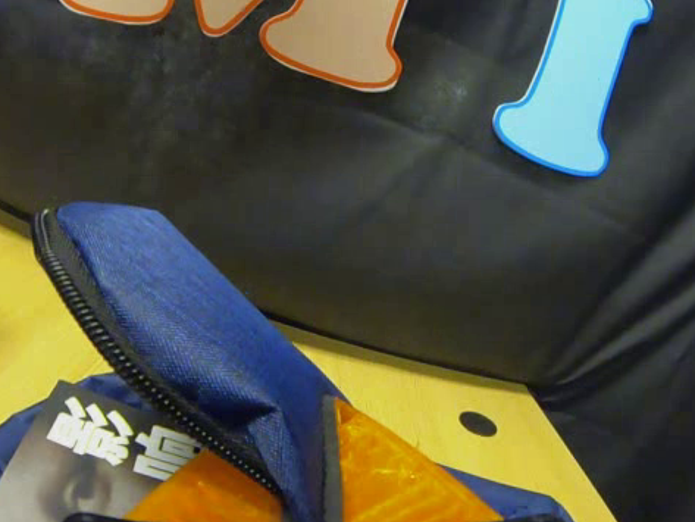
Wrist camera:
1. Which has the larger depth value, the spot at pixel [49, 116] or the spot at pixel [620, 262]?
spot at pixel [620, 262]
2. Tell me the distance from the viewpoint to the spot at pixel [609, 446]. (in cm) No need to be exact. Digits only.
73
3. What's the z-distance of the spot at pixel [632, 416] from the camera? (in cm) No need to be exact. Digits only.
70
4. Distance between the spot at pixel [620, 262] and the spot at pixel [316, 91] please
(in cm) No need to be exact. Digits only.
47
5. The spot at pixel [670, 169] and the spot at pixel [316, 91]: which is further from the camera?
spot at pixel [670, 169]
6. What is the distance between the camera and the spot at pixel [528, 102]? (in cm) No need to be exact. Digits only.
46
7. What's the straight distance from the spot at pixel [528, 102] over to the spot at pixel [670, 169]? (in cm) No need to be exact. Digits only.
26
